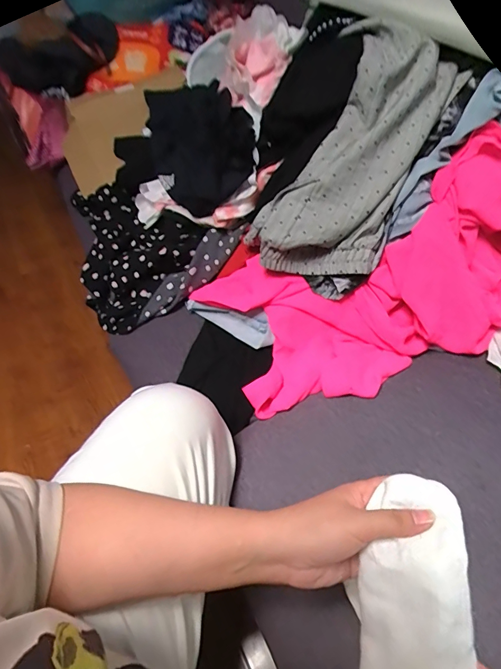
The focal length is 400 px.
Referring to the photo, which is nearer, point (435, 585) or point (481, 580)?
point (435, 585)

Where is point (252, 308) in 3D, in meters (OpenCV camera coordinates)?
(0.003, -0.044, 0.665)

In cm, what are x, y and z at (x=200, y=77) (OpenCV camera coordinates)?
(-13.7, -69.6, 107.5)

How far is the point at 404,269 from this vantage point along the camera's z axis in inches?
23.72

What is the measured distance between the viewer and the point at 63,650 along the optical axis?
226 mm

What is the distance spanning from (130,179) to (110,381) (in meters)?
0.569

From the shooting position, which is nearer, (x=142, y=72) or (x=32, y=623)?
(x=32, y=623)

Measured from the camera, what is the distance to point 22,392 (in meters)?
1.140

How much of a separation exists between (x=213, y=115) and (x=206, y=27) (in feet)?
2.108

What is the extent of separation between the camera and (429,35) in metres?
0.559

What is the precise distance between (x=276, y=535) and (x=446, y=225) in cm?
50.0

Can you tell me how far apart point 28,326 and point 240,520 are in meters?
1.249

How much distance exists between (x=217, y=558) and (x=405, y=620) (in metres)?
0.150

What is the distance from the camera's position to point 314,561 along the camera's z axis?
0.318 metres

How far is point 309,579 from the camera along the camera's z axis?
326 millimetres

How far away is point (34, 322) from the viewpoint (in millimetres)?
1334

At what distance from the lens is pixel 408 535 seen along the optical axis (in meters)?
0.319

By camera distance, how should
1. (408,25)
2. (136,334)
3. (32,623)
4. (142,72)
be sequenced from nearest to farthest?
1. (32,623)
2. (408,25)
3. (136,334)
4. (142,72)

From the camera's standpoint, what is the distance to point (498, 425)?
57.5cm

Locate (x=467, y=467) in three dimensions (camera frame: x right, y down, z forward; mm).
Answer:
(301, 184, 549)

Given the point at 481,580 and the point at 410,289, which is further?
the point at 410,289

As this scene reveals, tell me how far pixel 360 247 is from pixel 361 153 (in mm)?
134

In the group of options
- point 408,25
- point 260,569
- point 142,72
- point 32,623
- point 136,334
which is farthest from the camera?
point 142,72
